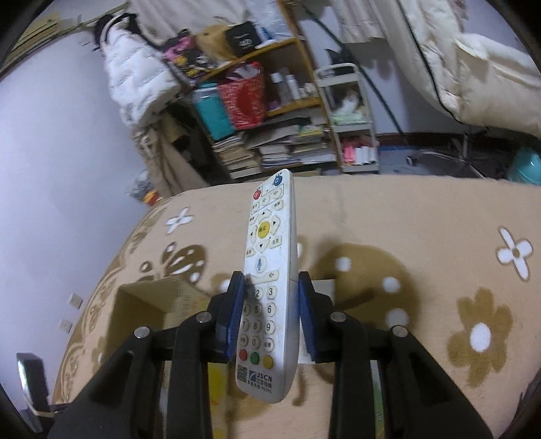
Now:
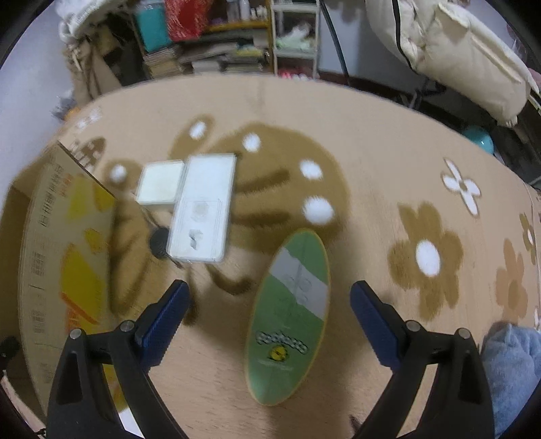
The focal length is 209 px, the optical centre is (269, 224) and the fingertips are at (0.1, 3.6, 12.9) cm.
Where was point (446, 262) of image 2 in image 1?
[496, 336]
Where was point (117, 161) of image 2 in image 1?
[224, 274]
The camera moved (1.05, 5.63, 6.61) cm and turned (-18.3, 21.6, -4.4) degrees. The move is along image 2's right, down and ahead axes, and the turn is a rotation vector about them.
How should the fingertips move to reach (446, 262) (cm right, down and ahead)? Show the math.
In image 1: (496, 336)
Lens distortion: too large to triangulate
Depth by eye ≈ 15.3 cm
Right of the camera ≈ 18.0 cm
Down from the camera ≈ 3.9 cm
From the fingertips = (right, down, depth) - fingertips = (18.0, 3.9, 15.3) - (0.1, 3.6, 12.9) = (17.9, 0.3, 2.4) cm
Is that point where the fingertips would close? no
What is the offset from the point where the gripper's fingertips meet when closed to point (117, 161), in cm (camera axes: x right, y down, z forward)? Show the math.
In image 1: (224, 274)
Lens distortion: too large to triangulate
Depth by eye ≈ 21.9 cm
Right of the camera ≈ -20.6 cm
Down from the camera ≈ -8.6 cm
From the fingertips = (right, down, depth) - fingertips = (-20.6, -8.6, 21.9) - (0.1, 3.6, 12.9) = (-20.7, -12.2, 9.0) cm
Is that point where the fingertips would close? no
